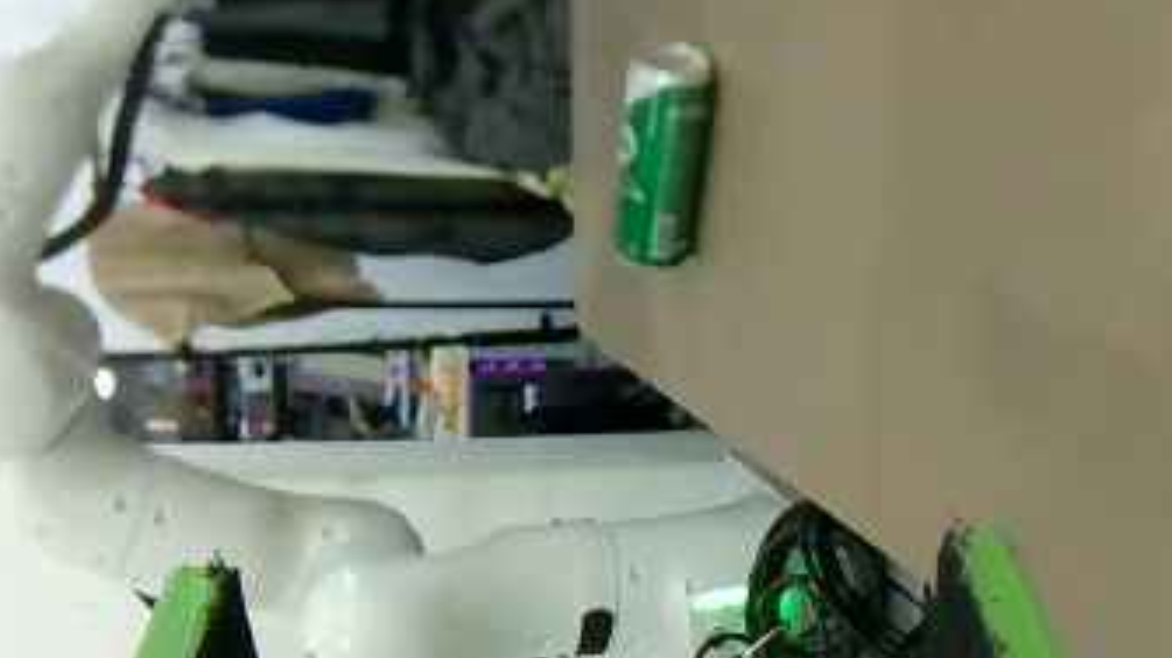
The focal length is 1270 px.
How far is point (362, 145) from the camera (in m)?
2.076
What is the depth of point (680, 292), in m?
0.856
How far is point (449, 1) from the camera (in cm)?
207.9
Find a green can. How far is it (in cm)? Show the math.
Pixel: (673, 82)
Endpoints: (661, 265), (669, 48)
Apparent size = √((669 - 661)² + (265 - 48)²) = 217 px
True size ≈ 14.0 cm
Depth = focal length × true size / apparent size = 1270 × 14.0 / 217 = 81.9 cm
